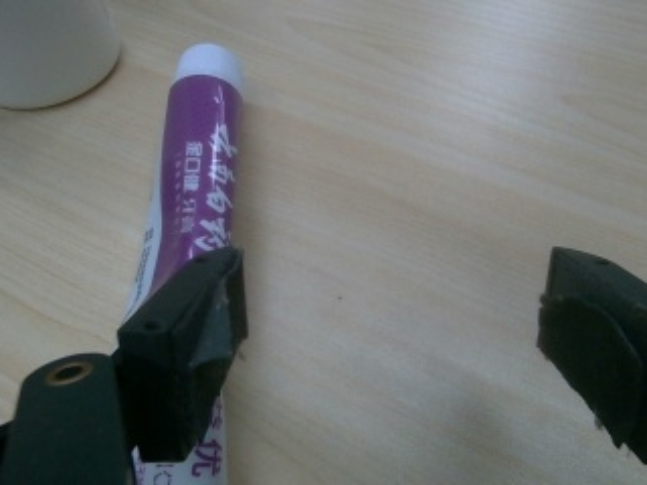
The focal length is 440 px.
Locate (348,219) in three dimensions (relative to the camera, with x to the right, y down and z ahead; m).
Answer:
(0.010, -0.009, 0.163)

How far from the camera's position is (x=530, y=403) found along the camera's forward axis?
12.4 centimetres

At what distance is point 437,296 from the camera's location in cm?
14.4

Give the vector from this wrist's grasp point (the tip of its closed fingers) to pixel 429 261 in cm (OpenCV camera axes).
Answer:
(2.1, 0.0, 4.0)

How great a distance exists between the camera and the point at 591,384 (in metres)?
0.077

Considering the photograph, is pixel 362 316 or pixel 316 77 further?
pixel 316 77

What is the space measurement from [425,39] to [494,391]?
173mm

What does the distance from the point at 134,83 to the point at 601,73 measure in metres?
0.221

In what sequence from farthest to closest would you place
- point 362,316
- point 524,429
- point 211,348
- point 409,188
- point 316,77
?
1. point 316,77
2. point 409,188
3. point 362,316
4. point 524,429
5. point 211,348

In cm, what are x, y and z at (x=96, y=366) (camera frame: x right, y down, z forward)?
(-3.3, 1.8, 6.6)

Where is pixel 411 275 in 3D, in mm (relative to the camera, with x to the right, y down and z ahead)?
(30, 11, 149)

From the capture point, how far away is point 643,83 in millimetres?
191

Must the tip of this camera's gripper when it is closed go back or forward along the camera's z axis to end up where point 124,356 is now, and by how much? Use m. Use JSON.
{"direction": "back", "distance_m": 0.045}

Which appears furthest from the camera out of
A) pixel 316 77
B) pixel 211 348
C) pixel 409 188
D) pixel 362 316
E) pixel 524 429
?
pixel 316 77

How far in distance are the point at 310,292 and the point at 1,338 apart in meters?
0.101

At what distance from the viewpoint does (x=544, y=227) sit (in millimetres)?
155

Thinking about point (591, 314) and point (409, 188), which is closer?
point (591, 314)

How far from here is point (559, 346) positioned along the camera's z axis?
0.286 feet

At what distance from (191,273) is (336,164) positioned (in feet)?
0.348

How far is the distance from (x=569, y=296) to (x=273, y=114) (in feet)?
0.488

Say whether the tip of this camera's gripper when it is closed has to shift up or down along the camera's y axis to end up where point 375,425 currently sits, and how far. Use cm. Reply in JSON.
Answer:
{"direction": "down", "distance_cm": 4.6}

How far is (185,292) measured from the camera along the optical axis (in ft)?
0.249

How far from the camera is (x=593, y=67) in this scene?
200 mm

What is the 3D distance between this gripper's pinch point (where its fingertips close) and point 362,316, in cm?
3.6

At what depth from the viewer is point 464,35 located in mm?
219

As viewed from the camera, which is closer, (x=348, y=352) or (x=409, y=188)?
(x=348, y=352)

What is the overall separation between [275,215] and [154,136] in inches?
2.79
